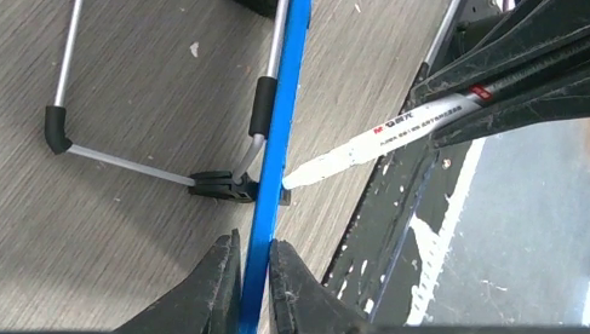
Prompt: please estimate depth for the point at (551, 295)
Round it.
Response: 69 centimeters.

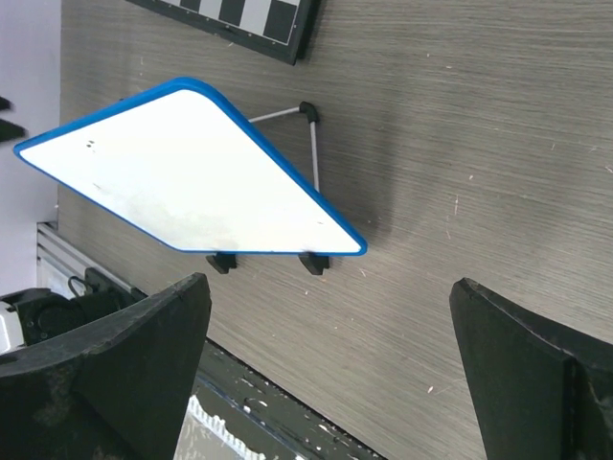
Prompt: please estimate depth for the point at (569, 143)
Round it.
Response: 28 centimeters.

